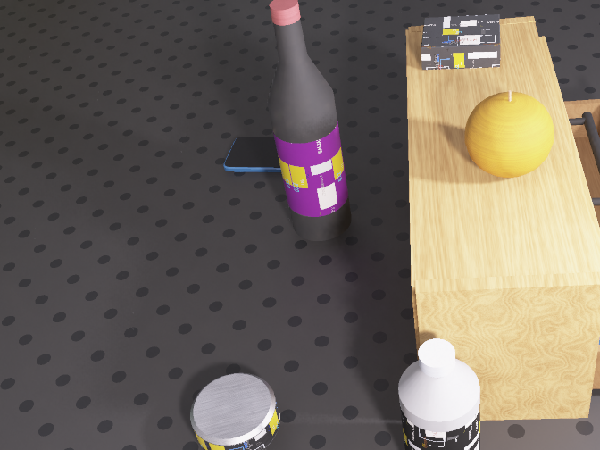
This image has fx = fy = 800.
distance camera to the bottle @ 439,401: 65 cm
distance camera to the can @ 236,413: 78 cm
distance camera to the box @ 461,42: 90 cm
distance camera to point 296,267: 97 cm
